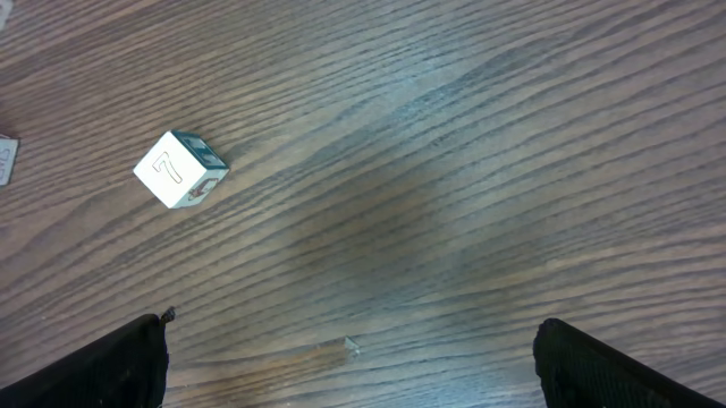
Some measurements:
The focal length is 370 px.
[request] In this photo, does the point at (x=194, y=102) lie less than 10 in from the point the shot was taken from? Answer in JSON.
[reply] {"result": true}
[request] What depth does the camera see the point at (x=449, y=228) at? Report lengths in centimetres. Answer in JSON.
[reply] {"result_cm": 20.9}
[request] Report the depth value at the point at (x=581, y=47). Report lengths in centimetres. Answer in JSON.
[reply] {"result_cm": 19.3}
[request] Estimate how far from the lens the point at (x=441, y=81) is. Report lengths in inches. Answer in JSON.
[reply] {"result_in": 7.9}
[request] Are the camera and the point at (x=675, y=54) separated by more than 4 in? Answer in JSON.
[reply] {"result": true}
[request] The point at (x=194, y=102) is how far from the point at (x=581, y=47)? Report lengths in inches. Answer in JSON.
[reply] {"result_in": 8.5}
